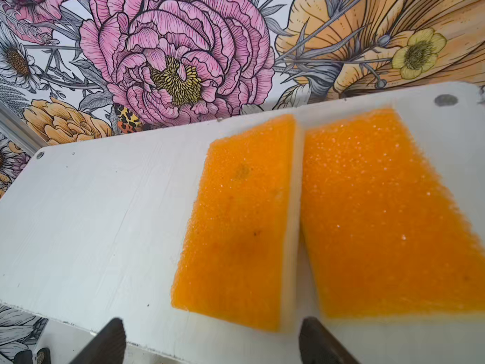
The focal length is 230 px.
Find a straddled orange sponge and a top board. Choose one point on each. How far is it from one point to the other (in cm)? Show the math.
Straddled orange sponge: at (399, 257), depth ≈ 10.6 cm
Top board: at (72, 251), depth ≈ 21.7 cm
Offset in the image plane ≈ 21.4 cm
Depth offset = 21.7 − 10.6 = 11.1 cm
Total distance = √(offset in the image plane² + depth offset²) = √(21.4² + 11.1²) = 24.1 cm
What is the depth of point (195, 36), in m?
0.380
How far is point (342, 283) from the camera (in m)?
0.110
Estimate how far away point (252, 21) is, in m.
0.348
